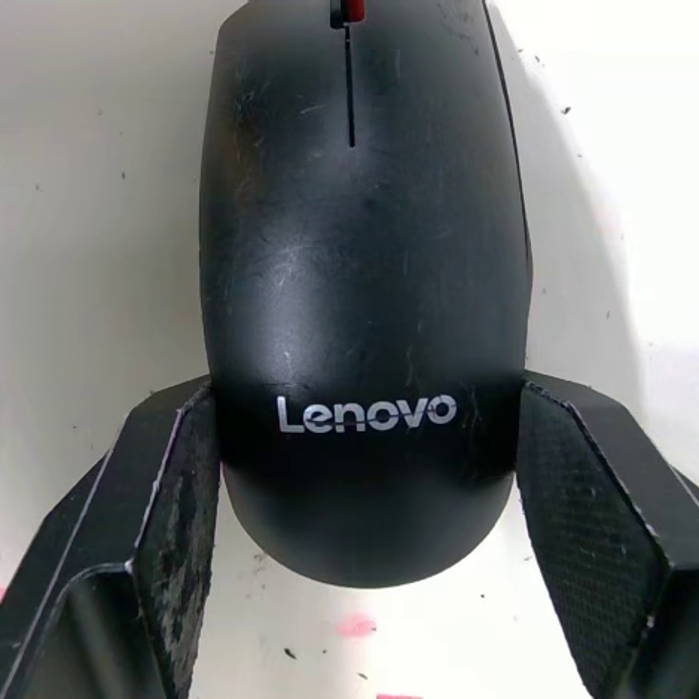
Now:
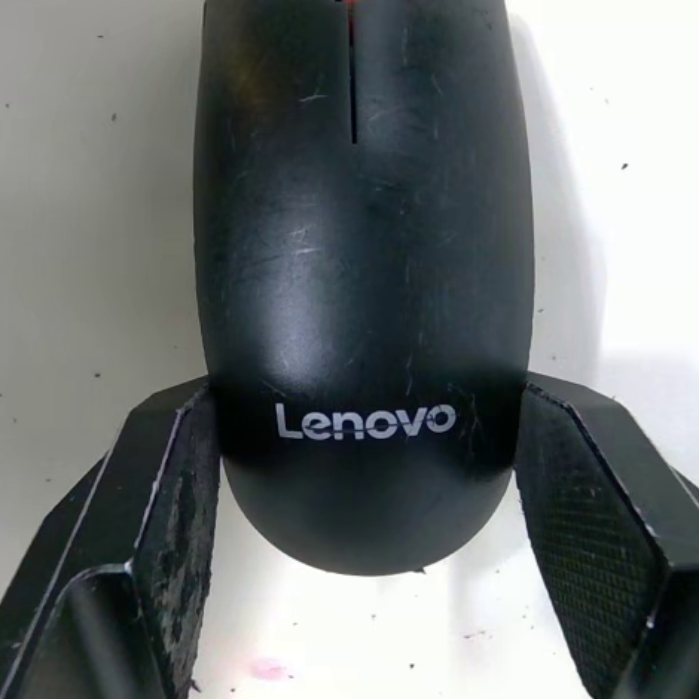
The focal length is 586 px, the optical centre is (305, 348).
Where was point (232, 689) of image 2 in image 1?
[324, 650]
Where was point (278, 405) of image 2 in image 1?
moved
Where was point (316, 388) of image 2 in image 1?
moved
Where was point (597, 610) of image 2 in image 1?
on the gripper
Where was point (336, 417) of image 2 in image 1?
moved
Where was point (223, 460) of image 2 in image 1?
on the gripper
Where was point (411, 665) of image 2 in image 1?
[481, 596]
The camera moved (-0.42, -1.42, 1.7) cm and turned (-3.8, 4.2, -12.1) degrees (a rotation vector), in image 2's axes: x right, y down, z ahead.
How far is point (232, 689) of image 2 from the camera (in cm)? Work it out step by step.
Match in image 1: (324, 650)
Lens distortion: small
With the camera's turn undone = (324, 650) rotated by (3.8, -4.2, 12.1) degrees = (223, 597)
Parallax in y = 597 − 689 = -92 px
Pixels from centre = 597 − 348 = 249 px
Depth = (focal length × move down − pixels from centre × move ahead) / parallax = (586 × (-1.42) − 249 × 1.7) / (-92) = (-832.12 − 423.3) / (-92) = -1255.42 / (-92) = 13.6 cm
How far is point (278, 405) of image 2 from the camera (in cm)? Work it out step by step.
Match in image 1: it moved, so can't triangulate
Depth by eye ≈ 8.3 cm
